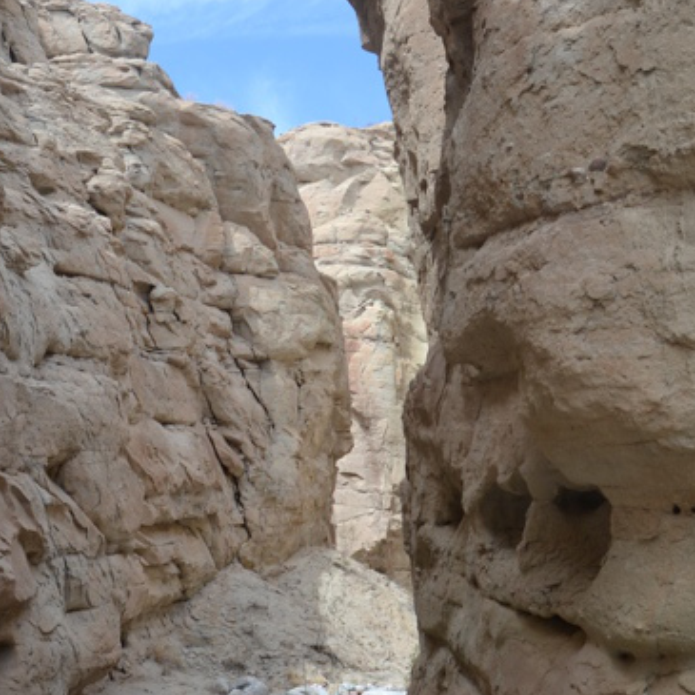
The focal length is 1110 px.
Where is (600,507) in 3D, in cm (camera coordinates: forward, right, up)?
(381, 86, -55)

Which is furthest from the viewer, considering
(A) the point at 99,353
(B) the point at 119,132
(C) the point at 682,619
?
(B) the point at 119,132

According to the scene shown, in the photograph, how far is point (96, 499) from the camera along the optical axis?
8711 mm

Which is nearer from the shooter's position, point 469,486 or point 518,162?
point 518,162

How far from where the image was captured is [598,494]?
152 inches

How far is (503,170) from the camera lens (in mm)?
3468

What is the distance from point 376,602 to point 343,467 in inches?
377

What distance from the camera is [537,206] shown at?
334 cm

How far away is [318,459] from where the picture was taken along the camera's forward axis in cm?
1430

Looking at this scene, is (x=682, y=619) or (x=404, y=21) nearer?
(x=682, y=619)

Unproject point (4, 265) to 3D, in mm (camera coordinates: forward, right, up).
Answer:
(8477, -2631, 628)

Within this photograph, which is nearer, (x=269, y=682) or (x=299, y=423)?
(x=269, y=682)

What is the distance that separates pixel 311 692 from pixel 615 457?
6.71 m

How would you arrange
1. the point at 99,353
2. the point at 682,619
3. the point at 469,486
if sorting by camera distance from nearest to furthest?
the point at 682,619 → the point at 469,486 → the point at 99,353

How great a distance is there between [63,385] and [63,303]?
936mm

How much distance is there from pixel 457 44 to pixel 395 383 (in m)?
19.0

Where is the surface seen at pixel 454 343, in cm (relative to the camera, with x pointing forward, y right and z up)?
(386, 37, 1)

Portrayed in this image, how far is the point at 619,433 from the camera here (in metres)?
3.05

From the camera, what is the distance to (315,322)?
14.3m

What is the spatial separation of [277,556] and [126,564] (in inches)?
150

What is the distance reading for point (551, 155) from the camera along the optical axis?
10.8 feet

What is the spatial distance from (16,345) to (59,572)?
5.41 feet

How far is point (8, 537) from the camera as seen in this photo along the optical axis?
21.8 feet
